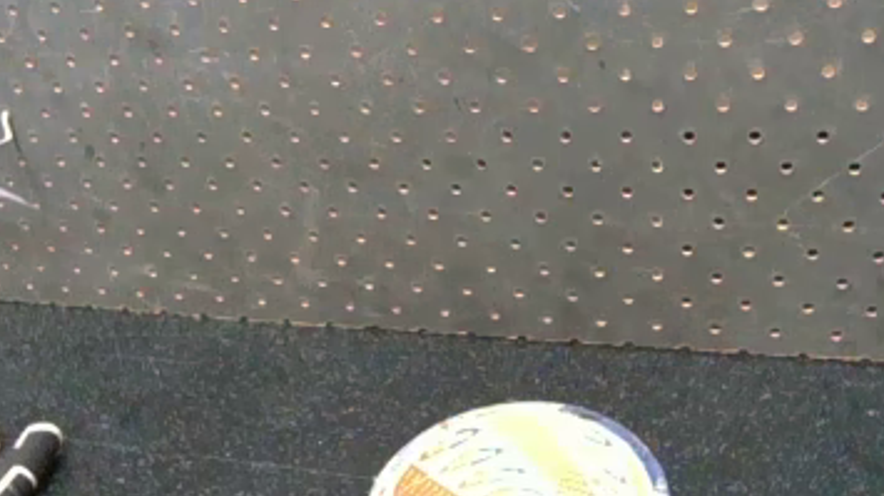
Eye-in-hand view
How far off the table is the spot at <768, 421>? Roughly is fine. Relative to the table, the height of the spot at <768, 421> is 0 cm.
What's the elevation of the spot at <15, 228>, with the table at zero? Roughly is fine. Relative to the table, the height of the spot at <15, 228> is 4 cm.
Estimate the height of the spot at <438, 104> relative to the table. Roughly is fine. Measured up from the table, the spot at <438, 104> is at 12 cm.
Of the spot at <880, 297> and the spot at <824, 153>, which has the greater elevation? The one that's higher is the spot at <824, 153>.
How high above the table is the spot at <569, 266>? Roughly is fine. Measured up from the table, the spot at <569, 266> is at 4 cm.
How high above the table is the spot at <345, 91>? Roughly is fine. Relative to the table, the height of the spot at <345, 91> is 13 cm.
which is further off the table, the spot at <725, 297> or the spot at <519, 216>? Of the spot at <725, 297> and the spot at <519, 216>, the spot at <519, 216> is higher.
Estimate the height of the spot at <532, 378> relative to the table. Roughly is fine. The spot at <532, 378> is 0 cm above the table.
